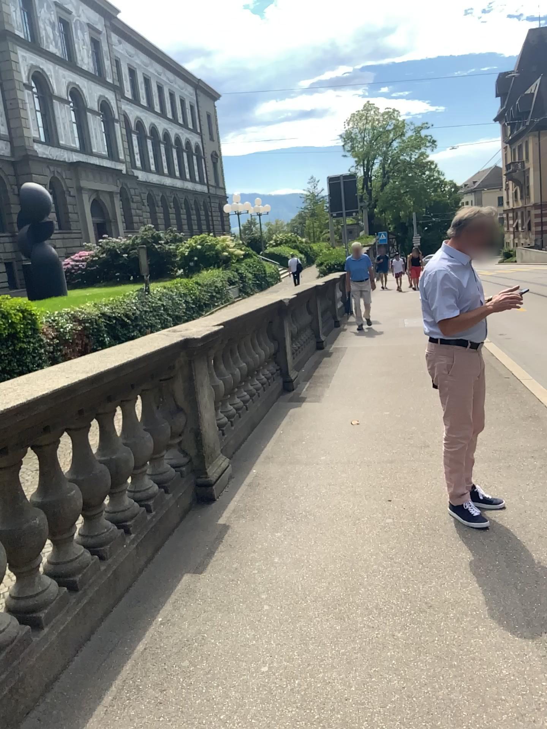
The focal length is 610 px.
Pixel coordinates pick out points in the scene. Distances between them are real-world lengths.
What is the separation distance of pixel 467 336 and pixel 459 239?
19.7 inches

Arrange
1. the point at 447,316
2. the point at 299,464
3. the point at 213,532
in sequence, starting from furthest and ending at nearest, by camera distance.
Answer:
the point at 299,464
the point at 213,532
the point at 447,316

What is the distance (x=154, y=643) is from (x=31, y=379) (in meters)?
1.12

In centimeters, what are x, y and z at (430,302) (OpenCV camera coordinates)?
(82, -28, 315)

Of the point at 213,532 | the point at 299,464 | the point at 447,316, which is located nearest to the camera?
the point at 447,316

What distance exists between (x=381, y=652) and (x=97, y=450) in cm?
150

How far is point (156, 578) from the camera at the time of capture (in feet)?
9.36

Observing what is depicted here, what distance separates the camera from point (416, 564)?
9.37 feet

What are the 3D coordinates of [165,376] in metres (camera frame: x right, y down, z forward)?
(-0.61, 0.11, 3.48)

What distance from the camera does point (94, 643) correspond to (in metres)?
2.37

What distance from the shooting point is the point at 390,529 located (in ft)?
10.6

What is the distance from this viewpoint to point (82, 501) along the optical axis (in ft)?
8.46

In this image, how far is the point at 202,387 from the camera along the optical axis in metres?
3.79

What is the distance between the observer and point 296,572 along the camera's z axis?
285cm

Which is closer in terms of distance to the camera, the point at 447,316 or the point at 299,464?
the point at 447,316

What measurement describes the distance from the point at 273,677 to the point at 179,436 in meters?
1.71

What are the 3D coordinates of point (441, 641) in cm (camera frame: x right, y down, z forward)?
(64, 108, 230)

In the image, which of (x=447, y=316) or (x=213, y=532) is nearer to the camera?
(x=447, y=316)

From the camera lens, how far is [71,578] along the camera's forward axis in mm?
2381

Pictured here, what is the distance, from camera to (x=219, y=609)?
2.57m

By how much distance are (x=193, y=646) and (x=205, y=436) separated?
1616mm

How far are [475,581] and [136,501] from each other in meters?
1.66

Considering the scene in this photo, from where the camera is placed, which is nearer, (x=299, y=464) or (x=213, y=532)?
(x=213, y=532)
